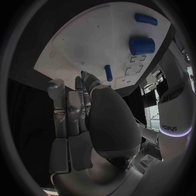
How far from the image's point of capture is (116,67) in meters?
0.178

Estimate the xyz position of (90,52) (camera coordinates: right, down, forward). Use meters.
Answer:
(-0.012, -0.076, 0.102)

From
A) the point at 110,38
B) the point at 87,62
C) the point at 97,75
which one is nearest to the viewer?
the point at 110,38

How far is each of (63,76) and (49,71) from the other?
0.157 feet

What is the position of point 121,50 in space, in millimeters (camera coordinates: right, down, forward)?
(67, -99, 116)

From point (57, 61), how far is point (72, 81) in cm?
9.7

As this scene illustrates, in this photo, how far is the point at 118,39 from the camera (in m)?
0.090

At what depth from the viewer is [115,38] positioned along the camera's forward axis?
8.7 cm

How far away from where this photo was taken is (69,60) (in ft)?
0.342

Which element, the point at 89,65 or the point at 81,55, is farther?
the point at 89,65

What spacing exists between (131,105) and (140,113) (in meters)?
0.347

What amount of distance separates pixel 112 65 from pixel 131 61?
0.209 ft

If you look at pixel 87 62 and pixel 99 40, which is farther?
pixel 87 62

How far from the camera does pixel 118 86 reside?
328 mm

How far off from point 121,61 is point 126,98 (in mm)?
1377

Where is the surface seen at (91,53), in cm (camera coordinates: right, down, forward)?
(-1.1, -7.6, 10.4)

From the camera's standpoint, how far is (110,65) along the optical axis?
0.148 m

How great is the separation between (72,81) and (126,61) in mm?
203

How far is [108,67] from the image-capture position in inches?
5.61

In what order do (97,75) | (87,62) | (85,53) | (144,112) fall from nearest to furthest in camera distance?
1. (85,53)
2. (87,62)
3. (97,75)
4. (144,112)

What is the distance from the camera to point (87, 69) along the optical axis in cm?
14.6

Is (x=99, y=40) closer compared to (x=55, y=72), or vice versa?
(x=99, y=40)

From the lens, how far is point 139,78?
275 mm
